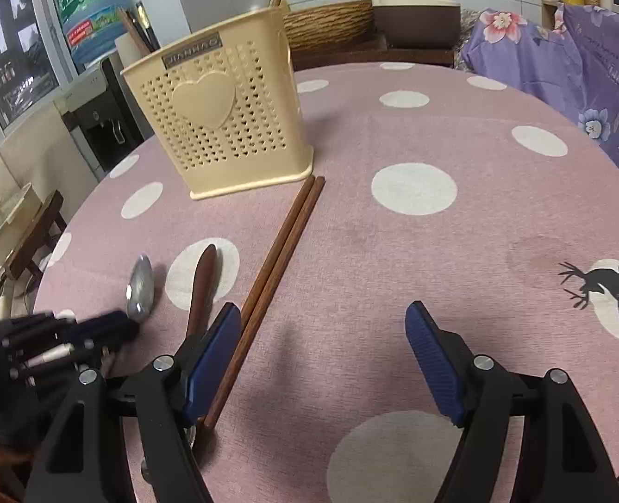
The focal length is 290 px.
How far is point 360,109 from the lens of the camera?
33.2cm

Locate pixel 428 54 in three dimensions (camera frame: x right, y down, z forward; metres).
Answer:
(0.296, -0.492, 0.543)

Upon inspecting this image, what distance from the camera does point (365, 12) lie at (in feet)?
1.935

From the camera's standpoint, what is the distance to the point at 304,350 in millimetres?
151

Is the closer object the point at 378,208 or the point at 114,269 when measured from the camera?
the point at 378,208

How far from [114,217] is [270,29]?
301mm

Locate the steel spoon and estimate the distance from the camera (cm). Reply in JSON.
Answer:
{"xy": [141, 287], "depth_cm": 18.4}

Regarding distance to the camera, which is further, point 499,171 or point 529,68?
point 529,68

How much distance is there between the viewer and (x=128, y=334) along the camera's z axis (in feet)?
0.522

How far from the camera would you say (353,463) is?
0.106m

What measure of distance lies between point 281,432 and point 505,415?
109mm

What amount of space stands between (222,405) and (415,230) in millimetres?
166

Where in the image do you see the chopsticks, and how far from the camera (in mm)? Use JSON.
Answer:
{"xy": [277, 271], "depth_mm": 187}

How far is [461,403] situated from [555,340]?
0.107 metres

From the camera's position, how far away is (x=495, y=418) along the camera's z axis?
5.0cm

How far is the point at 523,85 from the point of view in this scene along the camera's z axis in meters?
0.453

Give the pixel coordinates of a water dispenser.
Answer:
(105, 118)

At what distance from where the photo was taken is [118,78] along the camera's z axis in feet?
2.018

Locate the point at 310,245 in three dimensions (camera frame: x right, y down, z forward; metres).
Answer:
(0.001, -0.004, 0.201)

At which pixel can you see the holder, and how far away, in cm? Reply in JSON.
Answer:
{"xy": [226, 118], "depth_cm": 20.8}

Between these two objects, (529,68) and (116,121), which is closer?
(529,68)
